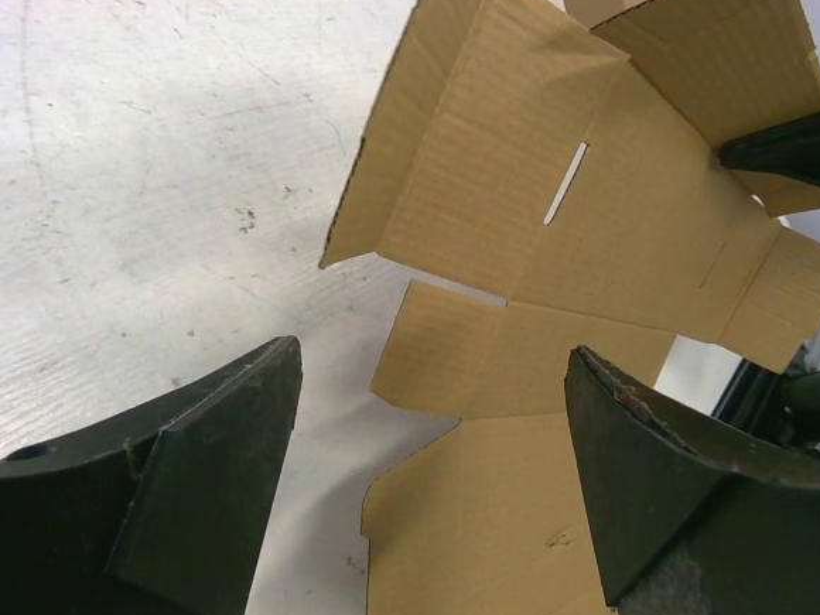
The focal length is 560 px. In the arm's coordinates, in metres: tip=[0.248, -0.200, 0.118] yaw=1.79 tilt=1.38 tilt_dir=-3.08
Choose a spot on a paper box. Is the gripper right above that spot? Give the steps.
Paper box: pixel (658, 248)
Spot straight below the gripper: (281, 419)
Gap right in the image ≈ 0.123 m
Gap up in the image ≈ 0.076 m
Image right, in the arm's axes = (cos(yaw), sin(yaw)) = (cos(1.79), sin(1.79)) = (-0.217, 0.976)
Image up, in the arm's axes = (-sin(yaw), cos(yaw)) = (-0.976, -0.217)
Move = gap right × image right + gap up × image up = 0.123 × (-0.217, 0.976) + 0.076 × (-0.976, -0.217) = (-0.101, 0.104) m
Goal = tip + move = (0.248, -0.200) + (-0.101, 0.104) = (0.147, -0.096) m
Distance to move = √((-0.101)² + 0.104²) = 0.145 m
Lined up (within 0.02 m)? 0.145 ≥ 0.02, so no
